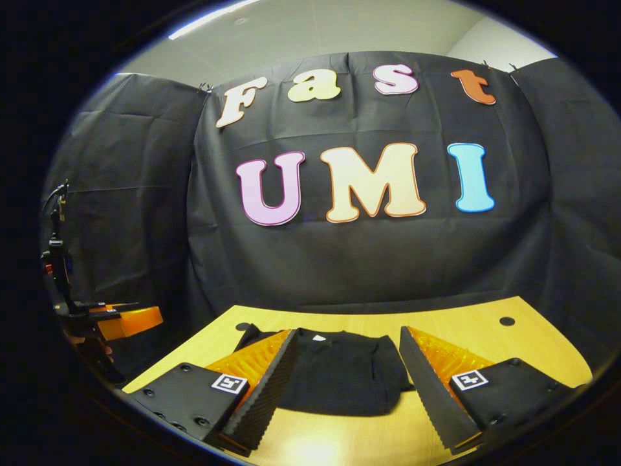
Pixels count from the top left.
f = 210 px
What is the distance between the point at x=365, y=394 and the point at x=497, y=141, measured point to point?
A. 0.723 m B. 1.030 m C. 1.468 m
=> B
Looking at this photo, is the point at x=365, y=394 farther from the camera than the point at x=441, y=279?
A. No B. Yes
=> A
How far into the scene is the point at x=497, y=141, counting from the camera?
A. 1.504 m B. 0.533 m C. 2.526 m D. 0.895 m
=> B
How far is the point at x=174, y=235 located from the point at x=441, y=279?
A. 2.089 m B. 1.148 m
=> B
